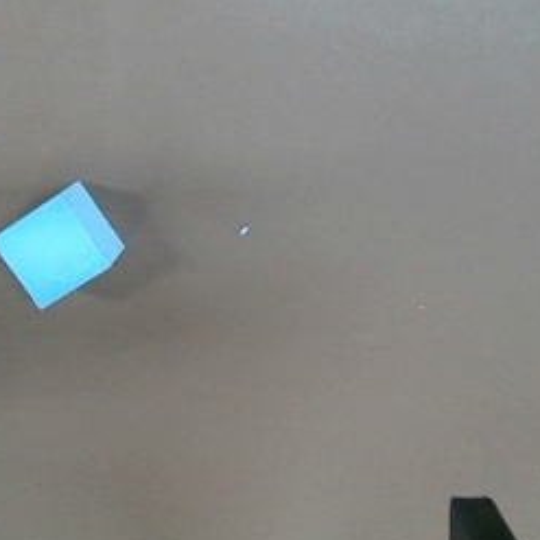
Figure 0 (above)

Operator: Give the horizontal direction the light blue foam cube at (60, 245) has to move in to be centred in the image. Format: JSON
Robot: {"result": "right"}
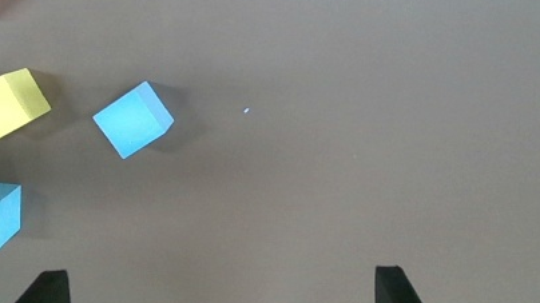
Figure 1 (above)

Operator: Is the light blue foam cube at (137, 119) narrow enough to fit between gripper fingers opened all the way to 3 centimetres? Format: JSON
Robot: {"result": false}
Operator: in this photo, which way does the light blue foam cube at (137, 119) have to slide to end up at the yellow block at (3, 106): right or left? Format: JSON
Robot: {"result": "left"}
